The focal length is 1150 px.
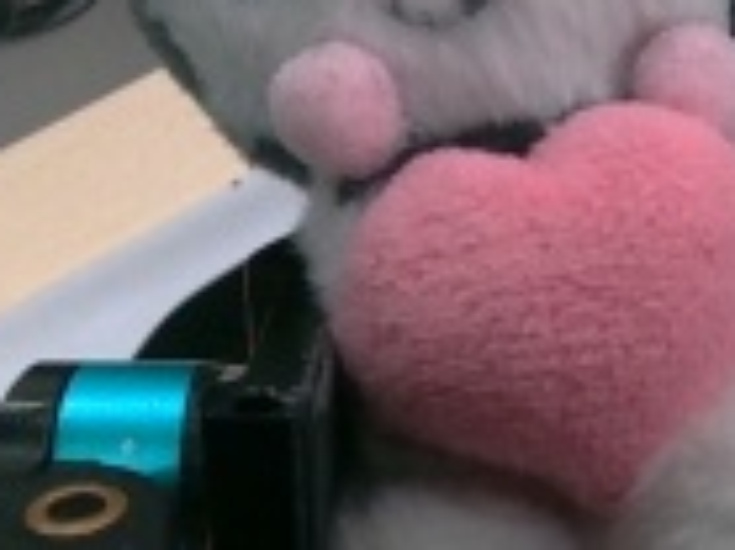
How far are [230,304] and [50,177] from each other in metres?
0.130

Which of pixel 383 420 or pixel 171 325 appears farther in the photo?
pixel 171 325

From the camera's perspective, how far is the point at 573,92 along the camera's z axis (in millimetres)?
71

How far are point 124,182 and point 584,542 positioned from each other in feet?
1.105

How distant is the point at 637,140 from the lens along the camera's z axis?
0.221 feet

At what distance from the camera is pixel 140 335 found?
1.104 ft

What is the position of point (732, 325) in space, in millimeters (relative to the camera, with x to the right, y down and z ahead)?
(22, 3, 68)

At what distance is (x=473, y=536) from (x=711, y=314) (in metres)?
0.022

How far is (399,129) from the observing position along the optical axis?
7.0 centimetres

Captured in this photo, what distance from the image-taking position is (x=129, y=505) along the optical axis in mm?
73

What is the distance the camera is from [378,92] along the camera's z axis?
2.70 inches

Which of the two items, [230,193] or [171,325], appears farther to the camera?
[230,193]

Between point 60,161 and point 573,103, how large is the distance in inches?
14.01

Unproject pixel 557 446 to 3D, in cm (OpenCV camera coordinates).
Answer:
(1.2, 1.0, 6.9)

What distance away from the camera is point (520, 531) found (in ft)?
0.245

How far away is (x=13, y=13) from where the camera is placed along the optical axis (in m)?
1.545

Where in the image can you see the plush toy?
[520, 161]
